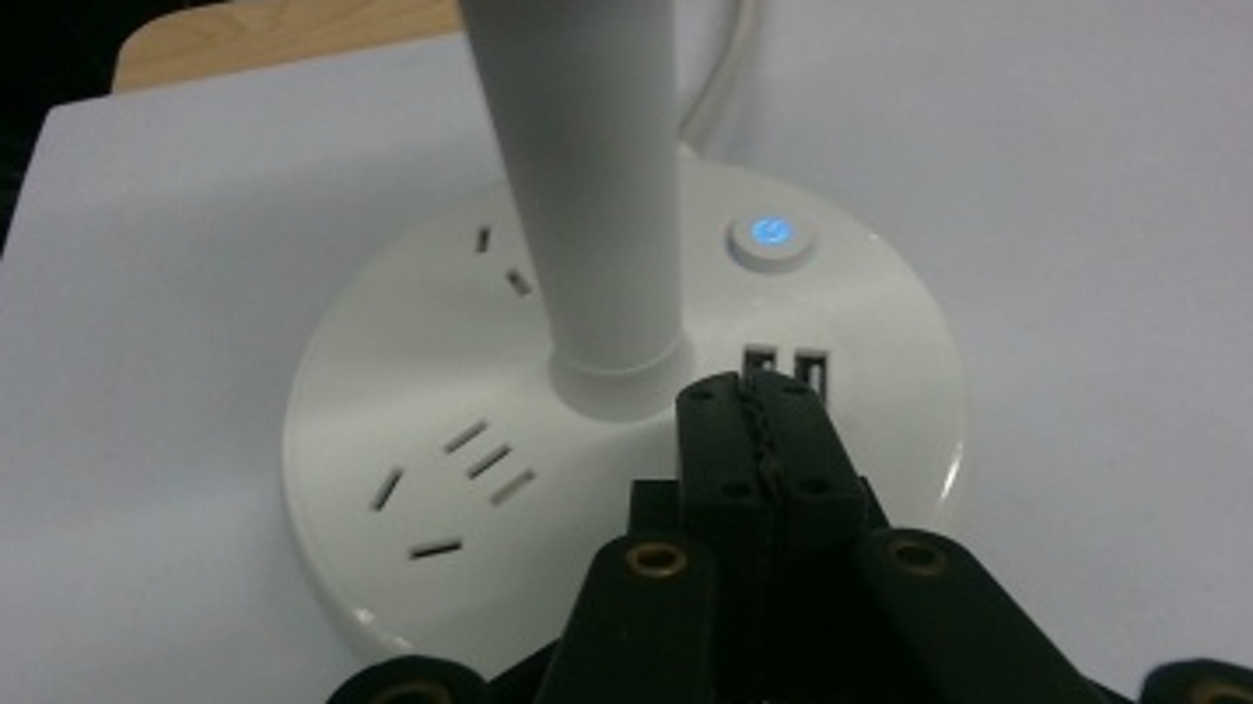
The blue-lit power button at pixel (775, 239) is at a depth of 0.14 m.
